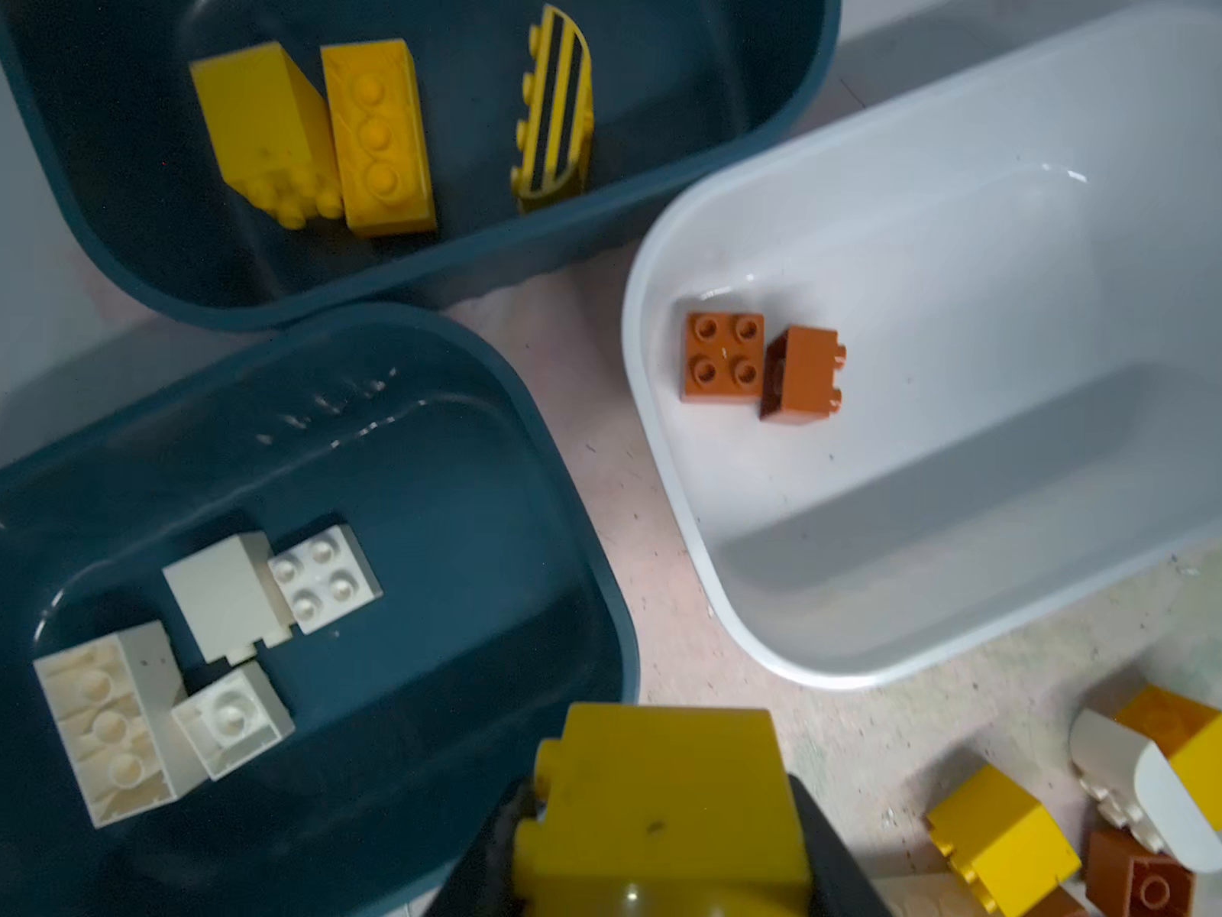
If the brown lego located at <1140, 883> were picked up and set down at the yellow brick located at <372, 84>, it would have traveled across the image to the left.
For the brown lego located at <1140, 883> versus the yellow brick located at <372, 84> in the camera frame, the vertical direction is down.
